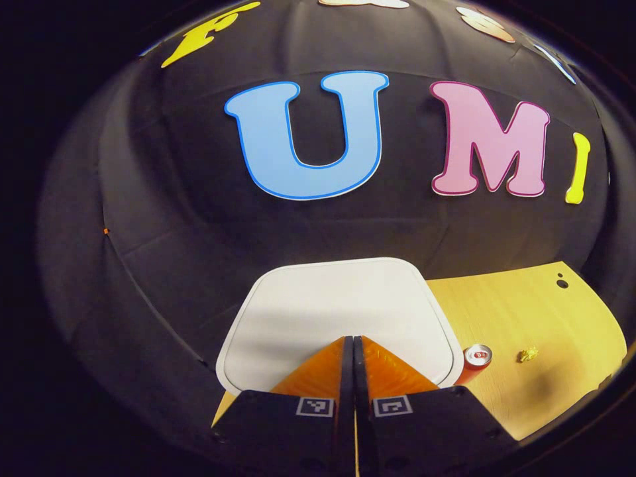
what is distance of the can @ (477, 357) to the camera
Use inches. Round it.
9 in, roughly.
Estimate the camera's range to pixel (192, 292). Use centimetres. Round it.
Looks like 62 cm.
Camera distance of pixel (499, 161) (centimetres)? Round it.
Roughly 32 cm.
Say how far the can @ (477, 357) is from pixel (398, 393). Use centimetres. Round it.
I get 32 cm.
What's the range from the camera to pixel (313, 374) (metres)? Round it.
Somewhere near 0.09 m.
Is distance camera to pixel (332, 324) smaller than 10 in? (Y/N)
Y
